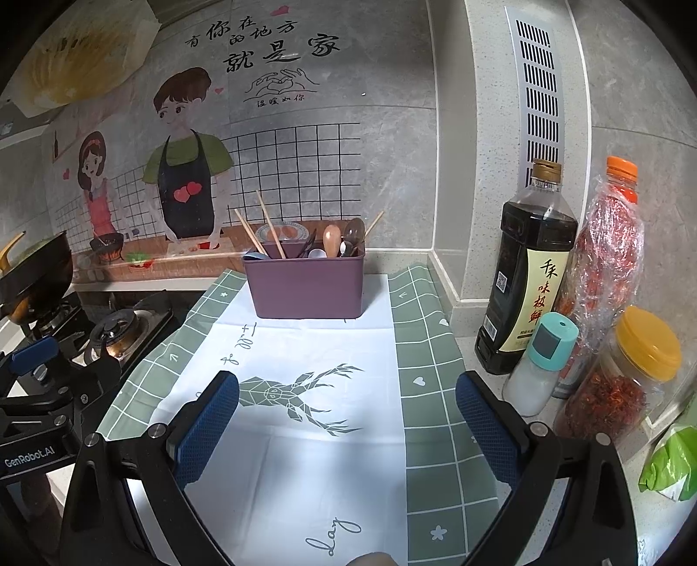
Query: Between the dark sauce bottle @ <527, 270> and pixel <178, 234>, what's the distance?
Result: The distance separating the dark sauce bottle @ <527, 270> and pixel <178, 234> is roughly 68.7 cm.
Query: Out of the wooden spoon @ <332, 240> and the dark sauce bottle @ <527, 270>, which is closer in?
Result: Of the wooden spoon @ <332, 240> and the dark sauce bottle @ <527, 270>, the shallower in depth is the dark sauce bottle.
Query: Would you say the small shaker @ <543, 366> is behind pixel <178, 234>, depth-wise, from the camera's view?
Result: No
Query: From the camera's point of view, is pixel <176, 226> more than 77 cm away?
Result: No
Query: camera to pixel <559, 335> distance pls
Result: Pixel <559, 335> has a depth from the camera of 19.1 cm.
